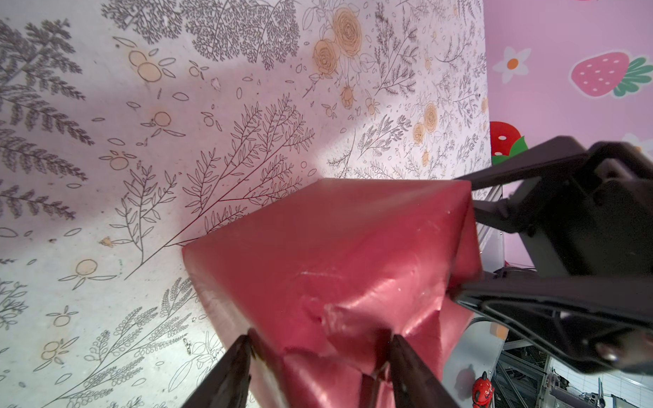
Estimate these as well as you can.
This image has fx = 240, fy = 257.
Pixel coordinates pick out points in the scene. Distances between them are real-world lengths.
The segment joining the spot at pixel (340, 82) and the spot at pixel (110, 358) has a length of 26.4cm.
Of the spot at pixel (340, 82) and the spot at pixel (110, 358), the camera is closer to the spot at pixel (110, 358).
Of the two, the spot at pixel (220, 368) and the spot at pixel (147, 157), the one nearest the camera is the spot at pixel (220, 368).
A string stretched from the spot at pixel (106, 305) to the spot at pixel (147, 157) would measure 8.4cm.
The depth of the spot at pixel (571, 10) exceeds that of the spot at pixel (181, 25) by 27.6cm.
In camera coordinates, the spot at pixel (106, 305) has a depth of 13.3cm.
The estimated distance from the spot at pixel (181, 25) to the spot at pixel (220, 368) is 17.8cm.
